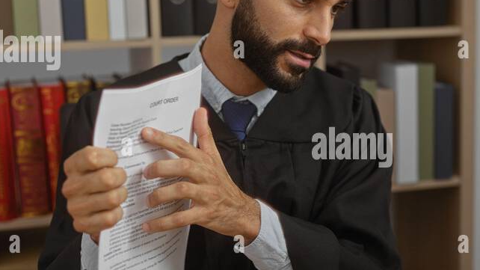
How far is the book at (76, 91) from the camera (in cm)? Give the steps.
Endpoints: (63, 85), (94, 85)
True span ≈ 8.5 cm
Apparent span = 94 - 63 = 31 px
Focal length ≈ 860 px
Depth = focal length × true span / apparent span = 860 × 8.5 / 31 = 235.8 cm
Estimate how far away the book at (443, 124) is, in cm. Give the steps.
Endpoints: (445, 82), (444, 179)
True span ≈ 30.8 cm
Apparent span = √((445 - 444)² + (179 - 82)²) = 97 px
Depth = focal length × true span / apparent span = 860 × 30.8 / 97 = 273.1 cm
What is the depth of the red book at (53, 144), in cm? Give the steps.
Endpoints: (40, 82), (54, 208)
True span ≈ 34.9 cm
Apparent span = √((54 - 40)² + (208 - 82)²) = 127 px
Depth = focal length × true span / apparent span = 860 × 34.9 / 127 = 236.3 cm
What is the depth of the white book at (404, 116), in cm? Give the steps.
Endpoints: (398, 62), (402, 184)
True span ≈ 38.2 cm
Apparent span = √((402 - 398)² + (184 - 62)²) = 122 px
Depth = focal length × true span / apparent span = 860 × 38.2 / 122 = 269.3 cm
